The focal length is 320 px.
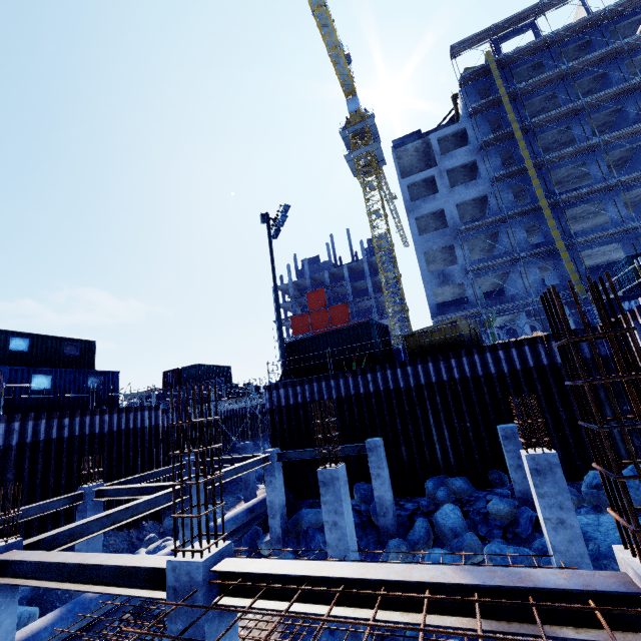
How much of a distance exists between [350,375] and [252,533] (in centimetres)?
901

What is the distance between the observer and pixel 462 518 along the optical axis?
11312 millimetres

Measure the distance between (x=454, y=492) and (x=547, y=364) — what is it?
21.5ft

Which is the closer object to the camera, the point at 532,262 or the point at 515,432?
the point at 515,432

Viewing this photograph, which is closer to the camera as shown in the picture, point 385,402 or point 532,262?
point 385,402

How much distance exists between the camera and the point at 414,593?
3.30 metres

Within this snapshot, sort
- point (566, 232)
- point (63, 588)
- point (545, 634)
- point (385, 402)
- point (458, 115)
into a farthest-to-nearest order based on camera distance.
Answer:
point (458, 115), point (566, 232), point (385, 402), point (63, 588), point (545, 634)

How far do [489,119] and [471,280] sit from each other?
16982 mm

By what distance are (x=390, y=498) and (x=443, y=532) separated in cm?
211

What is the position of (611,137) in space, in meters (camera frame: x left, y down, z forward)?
(-24.20, -15.20, 26.66)

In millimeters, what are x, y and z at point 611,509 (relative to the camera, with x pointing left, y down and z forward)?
(-2743, 1780, 3021)

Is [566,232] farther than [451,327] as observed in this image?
Yes

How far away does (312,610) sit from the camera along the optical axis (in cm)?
355

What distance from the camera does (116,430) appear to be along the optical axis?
18188 mm

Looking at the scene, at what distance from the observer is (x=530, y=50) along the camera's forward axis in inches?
1218

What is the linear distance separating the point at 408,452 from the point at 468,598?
41.7 feet

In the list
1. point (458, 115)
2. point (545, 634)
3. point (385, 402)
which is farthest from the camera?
point (458, 115)

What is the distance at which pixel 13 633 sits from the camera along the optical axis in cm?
585

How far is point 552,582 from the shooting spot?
113 inches

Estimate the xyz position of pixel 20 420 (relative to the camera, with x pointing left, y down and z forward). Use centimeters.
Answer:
(1345, 447, 1437)

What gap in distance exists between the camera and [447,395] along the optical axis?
14.6 meters

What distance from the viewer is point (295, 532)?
1430cm

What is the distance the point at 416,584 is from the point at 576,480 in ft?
43.3
